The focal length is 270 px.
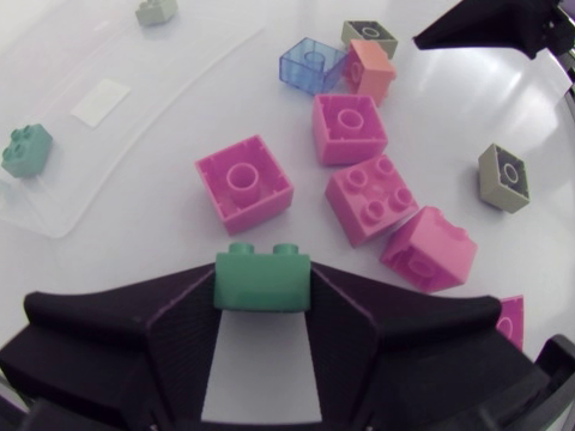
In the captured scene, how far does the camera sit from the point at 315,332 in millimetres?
83

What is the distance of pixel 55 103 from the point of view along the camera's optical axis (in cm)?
15.0

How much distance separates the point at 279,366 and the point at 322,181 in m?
0.090

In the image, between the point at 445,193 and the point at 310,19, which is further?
the point at 310,19

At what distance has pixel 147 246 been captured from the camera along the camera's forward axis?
0.385 ft

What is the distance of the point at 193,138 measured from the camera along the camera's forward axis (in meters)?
0.141

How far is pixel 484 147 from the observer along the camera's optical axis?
0.155 meters

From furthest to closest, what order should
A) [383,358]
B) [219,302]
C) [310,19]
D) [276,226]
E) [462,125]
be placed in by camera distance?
1. [310,19]
2. [462,125]
3. [276,226]
4. [219,302]
5. [383,358]

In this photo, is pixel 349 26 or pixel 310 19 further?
pixel 310 19

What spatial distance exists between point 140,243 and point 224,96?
0.101 m

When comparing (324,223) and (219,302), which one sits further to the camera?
(324,223)

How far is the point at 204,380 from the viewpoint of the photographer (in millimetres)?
73

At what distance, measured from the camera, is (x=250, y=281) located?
86 mm

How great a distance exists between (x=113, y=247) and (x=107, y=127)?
3.29 inches

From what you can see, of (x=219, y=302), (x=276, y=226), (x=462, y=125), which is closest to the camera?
(x=219, y=302)

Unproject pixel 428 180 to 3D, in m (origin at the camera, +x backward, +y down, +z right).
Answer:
(-0.141, -0.019, 0.081)

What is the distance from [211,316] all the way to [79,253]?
9.0 centimetres

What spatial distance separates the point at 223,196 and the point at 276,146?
0.043m

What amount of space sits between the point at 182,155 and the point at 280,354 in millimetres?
112

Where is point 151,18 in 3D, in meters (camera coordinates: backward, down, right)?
(-0.180, -0.183, -0.123)

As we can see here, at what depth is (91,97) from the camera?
0.496 feet

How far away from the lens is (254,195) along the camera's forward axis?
113 mm

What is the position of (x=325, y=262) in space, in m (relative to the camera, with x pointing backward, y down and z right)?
(-0.121, 0.021, 0.017)
